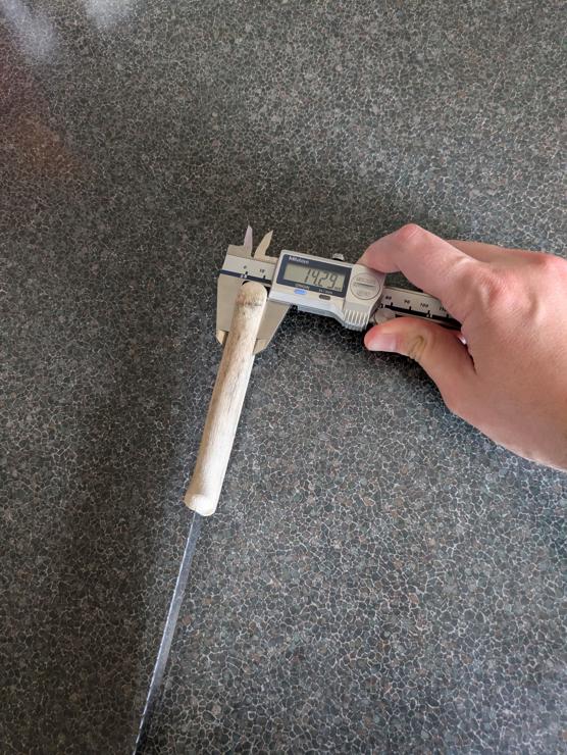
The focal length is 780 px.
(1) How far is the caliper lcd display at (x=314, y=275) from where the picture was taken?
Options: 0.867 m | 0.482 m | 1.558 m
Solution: 0.482 m
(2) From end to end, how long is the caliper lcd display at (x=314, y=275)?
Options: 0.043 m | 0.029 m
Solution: 0.043 m
